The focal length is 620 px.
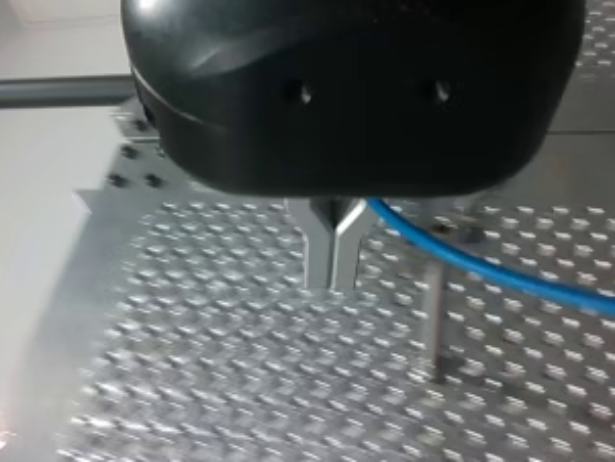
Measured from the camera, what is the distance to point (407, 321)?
361 millimetres

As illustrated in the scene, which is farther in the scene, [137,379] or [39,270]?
[39,270]

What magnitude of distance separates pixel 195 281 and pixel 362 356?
121mm

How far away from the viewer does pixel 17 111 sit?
1.719 meters

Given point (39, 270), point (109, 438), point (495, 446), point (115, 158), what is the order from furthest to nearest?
point (39, 270), point (115, 158), point (109, 438), point (495, 446)

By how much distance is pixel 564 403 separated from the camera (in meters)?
0.320

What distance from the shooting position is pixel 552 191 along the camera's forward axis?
0.403 meters

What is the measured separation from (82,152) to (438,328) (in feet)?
4.747

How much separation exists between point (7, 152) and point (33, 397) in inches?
56.74

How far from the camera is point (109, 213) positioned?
0.450 metres

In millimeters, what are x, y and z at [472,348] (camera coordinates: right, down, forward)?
(91, 65, 344)

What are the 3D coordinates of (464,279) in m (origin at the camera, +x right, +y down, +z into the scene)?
(0.093, 0.029, 0.373)

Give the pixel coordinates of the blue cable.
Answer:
(548,287)

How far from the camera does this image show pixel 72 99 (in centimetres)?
60.8

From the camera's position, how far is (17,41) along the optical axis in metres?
1.929

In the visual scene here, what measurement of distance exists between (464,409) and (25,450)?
0.244m

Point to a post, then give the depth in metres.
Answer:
(434, 319), 0.298 metres

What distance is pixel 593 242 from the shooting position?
37.5 centimetres

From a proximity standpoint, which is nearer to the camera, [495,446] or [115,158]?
[495,446]
